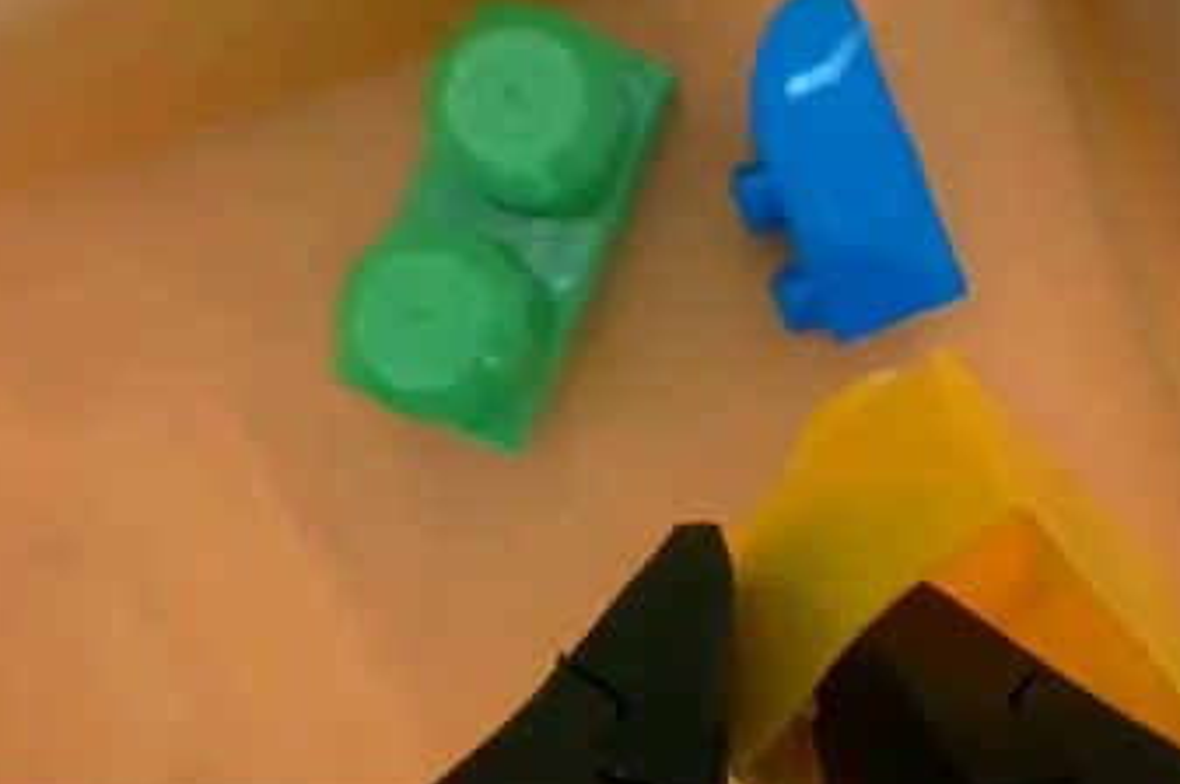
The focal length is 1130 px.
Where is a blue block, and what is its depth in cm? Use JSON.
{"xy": [852, 159], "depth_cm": 15.5}
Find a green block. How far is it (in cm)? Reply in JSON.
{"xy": [498, 236], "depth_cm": 16.4}
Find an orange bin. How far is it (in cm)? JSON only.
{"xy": [54, 547], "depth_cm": 20.0}
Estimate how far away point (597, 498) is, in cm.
19.1
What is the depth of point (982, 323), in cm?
18.4
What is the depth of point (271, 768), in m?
0.198
